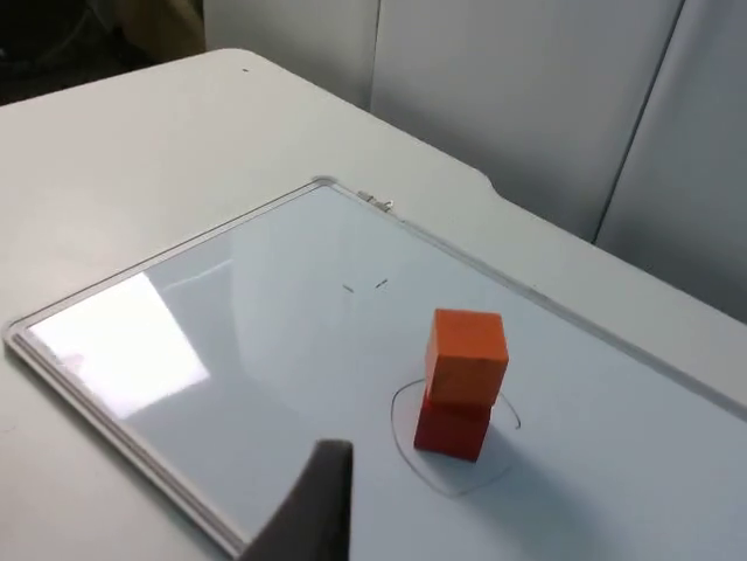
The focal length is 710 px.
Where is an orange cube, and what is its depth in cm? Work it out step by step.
Position in the image: (468, 351)
Edges: (464, 404), (470, 311)
Size in pixels = sqrt((470 - 464)**2 + (404 - 311)**2) = 93 px
Actual size ~ 6.6 cm
Distance from the camera = focal length * actual size / size in pixels = 710 * 6.6 / 93 = 50.4 cm
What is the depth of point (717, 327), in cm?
70.7
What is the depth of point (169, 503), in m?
0.488
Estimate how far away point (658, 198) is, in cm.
79.0
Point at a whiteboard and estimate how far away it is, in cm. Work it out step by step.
Position in the image: (269, 338)
Edges: (40, 371), (660, 371)
Size in pixels = 660 - 40 = 620 px
Actual size ~ 52.0 cm
Distance from the camera = focal length * actual size / size in pixels = 710 * 52.0 / 620 = 59.5 cm
